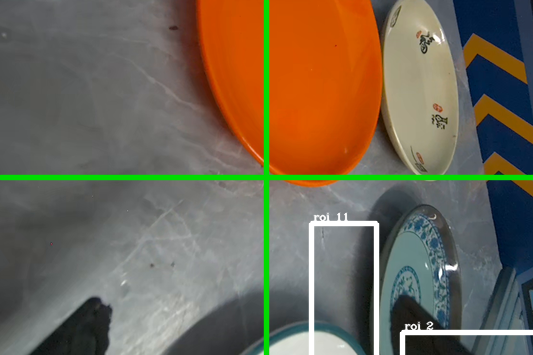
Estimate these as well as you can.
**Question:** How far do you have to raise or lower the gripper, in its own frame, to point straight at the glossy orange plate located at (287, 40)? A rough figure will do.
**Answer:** 0.05 m up

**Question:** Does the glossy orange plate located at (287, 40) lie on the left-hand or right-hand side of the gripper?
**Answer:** Right

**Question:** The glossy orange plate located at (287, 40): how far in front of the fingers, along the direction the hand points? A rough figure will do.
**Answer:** About 0.14 m

